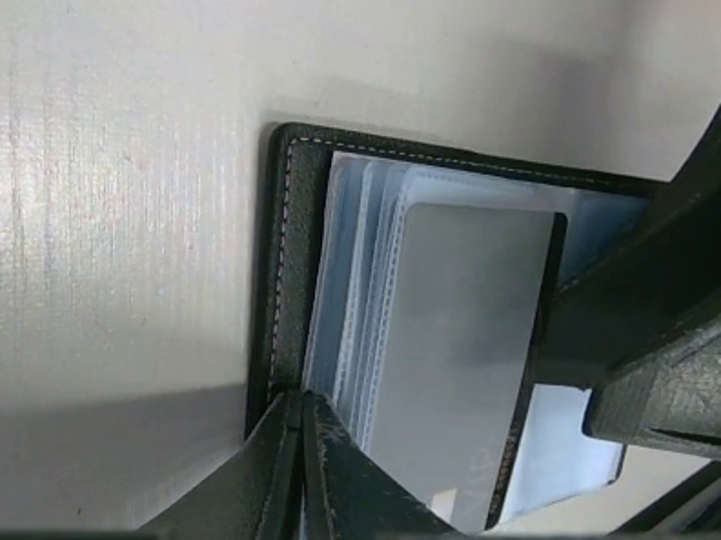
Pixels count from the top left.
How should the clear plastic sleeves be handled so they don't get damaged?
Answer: Turn them gently by their edges, without creasing them or pulling at the seams.
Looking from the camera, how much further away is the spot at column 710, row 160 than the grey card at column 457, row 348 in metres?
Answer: It's 0.030 m deeper.
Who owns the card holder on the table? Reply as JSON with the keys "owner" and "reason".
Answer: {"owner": null, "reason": "The photo doesn't show who it belongs to, so I can't tell."}
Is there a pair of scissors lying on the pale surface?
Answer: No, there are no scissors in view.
